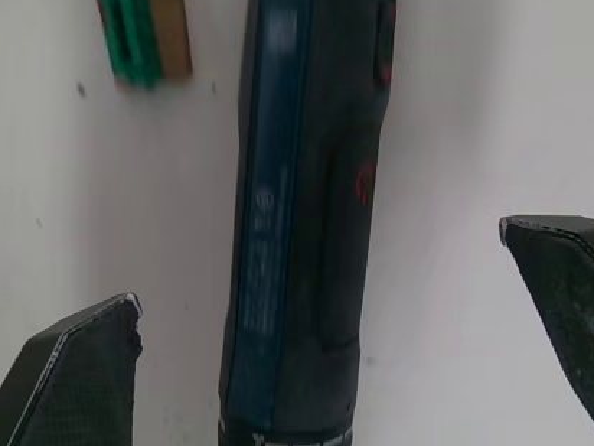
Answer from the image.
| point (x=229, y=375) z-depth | 14 cm |
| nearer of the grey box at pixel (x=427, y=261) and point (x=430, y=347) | no grey box in view |
